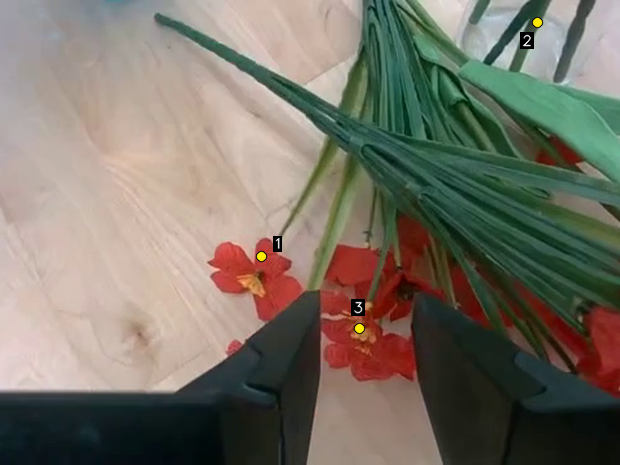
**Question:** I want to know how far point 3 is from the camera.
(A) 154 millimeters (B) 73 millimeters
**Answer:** A

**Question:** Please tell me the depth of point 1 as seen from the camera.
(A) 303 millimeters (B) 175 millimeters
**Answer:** B

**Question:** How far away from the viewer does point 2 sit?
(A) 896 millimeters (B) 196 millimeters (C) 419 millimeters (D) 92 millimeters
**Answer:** B

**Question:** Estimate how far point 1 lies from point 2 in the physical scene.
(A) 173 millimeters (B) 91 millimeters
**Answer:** A

